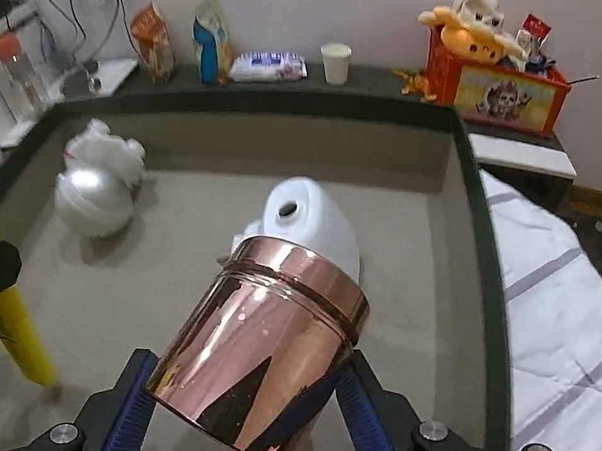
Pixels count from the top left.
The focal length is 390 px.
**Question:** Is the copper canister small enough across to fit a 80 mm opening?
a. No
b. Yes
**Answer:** b.

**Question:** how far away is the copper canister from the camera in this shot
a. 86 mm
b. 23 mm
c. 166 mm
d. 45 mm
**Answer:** a.

